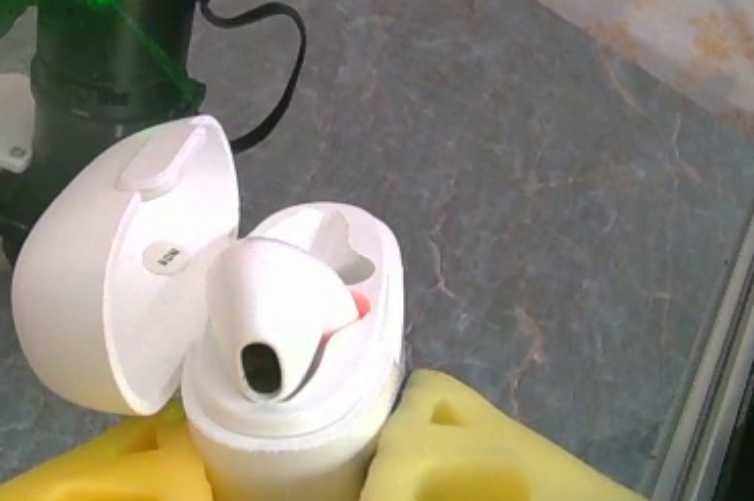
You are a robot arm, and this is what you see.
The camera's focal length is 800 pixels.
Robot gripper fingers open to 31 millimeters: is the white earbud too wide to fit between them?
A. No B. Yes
A
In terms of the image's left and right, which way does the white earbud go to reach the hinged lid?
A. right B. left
B
